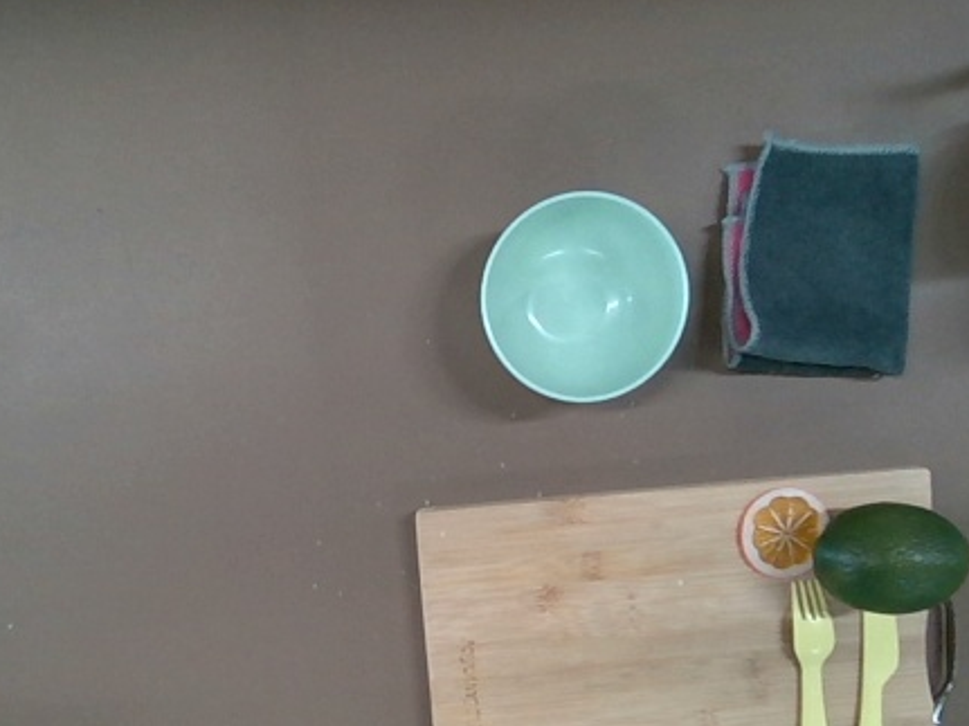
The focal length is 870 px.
Would the gripper, opening to 110mm, be too small for the orange slice at <781, 524>?
=> no
Down or up in the picture: which way must the orange slice at <781, 524> go to end up at the wooden cutting board at <605, 637>?
=> down
Toward which side of the frame must the wooden cutting board at <605, 637> be moved to get to the yellow fork at <806, 596>? Say left or right.
=> right
In the wrist camera image, does the wooden cutting board at <605, 637> need to be moved right or left to be at the orange slice at <781, 524>?
=> right
